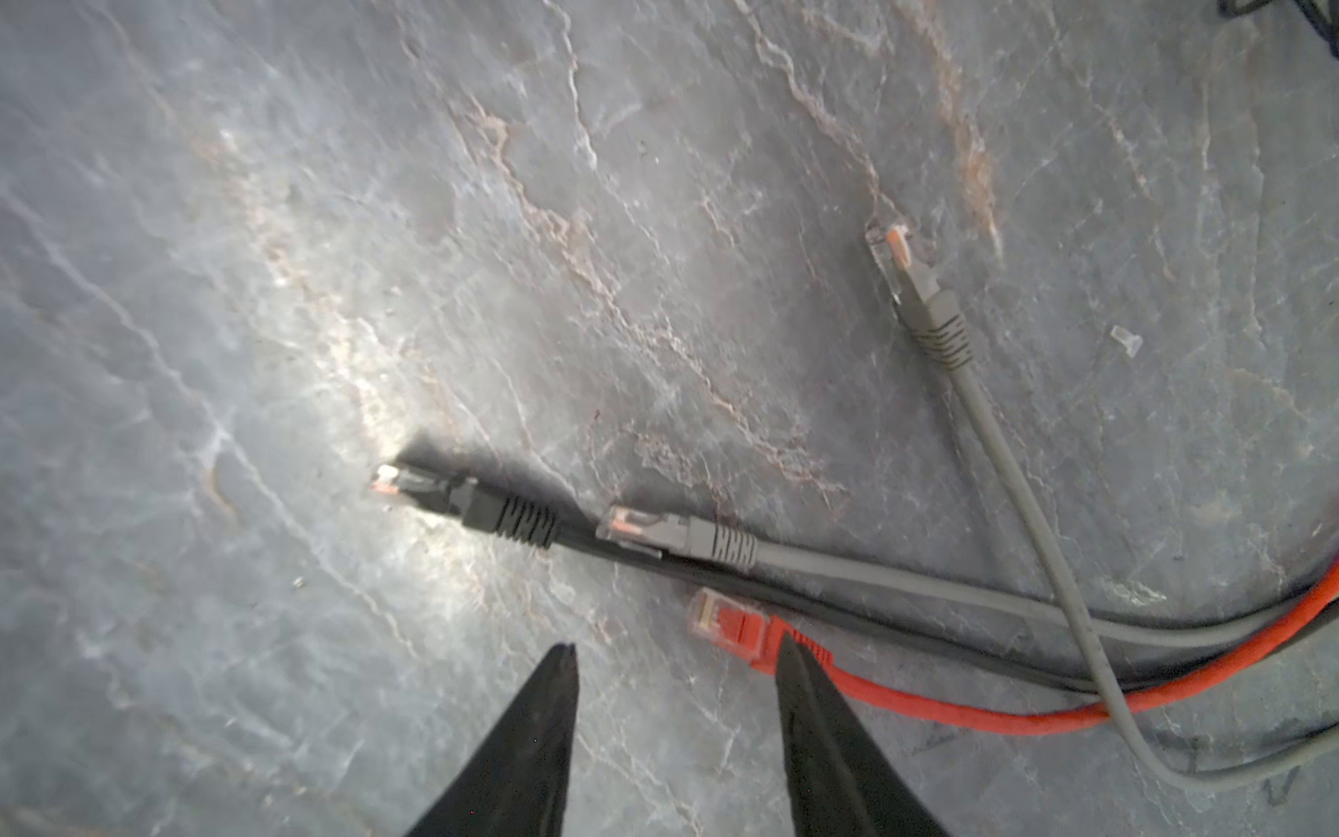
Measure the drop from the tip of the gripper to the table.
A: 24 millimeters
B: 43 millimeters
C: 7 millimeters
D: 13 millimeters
B
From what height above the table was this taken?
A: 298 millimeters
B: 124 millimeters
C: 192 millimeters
B
